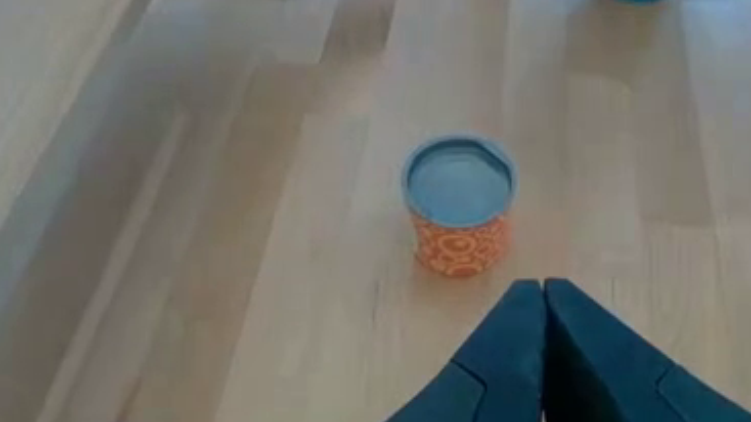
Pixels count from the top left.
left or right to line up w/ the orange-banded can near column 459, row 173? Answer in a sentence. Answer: To bring the tool in line with the orange-banded can near column 459, row 173, nudge it left.
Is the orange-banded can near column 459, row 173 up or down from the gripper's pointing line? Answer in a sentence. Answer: For pointing at the orange-banded can near column 459, row 173, the required vertical shift in the tool frame is down.
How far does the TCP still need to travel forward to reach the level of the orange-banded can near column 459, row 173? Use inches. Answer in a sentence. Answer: Ignoring sideways offset, the orange-banded can near column 459, row 173 is ahead of the fingertips along the gripper's axis by 10.7 in.
